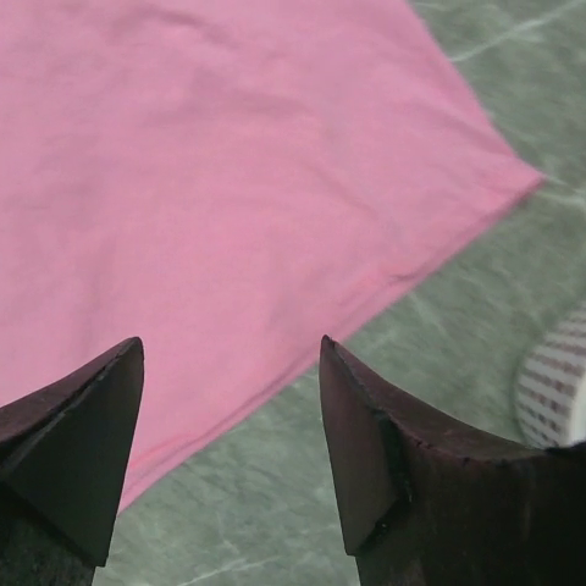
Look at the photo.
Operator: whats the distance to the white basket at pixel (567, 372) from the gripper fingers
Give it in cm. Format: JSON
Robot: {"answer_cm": 22.3}
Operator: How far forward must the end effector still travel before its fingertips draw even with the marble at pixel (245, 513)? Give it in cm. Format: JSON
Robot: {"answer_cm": 0.8}
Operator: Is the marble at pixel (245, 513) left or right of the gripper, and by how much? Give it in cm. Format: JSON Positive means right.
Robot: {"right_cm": 0.5}
